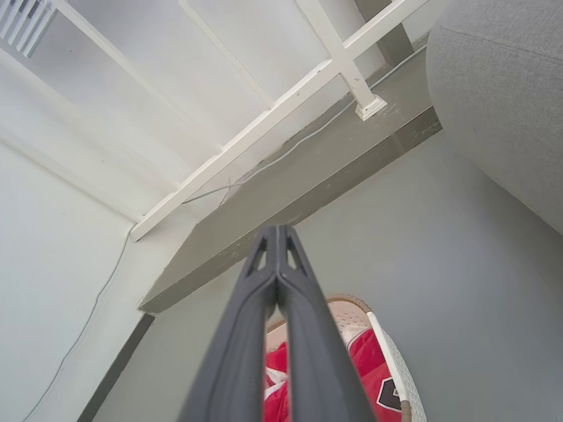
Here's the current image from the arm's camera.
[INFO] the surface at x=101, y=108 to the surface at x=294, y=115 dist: 0.641 m
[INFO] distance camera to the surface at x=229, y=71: 0.890 m
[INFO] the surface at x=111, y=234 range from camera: 0.920 m
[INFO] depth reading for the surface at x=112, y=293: 0.939 m
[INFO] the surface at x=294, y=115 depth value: 0.984 m
